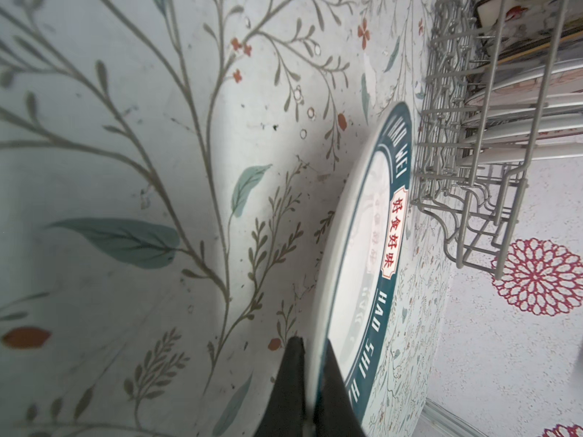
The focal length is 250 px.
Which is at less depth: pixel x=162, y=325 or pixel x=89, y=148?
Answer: pixel x=89, y=148
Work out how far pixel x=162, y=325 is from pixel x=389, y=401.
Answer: 0.416 meters
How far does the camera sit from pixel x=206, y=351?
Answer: 0.113 meters
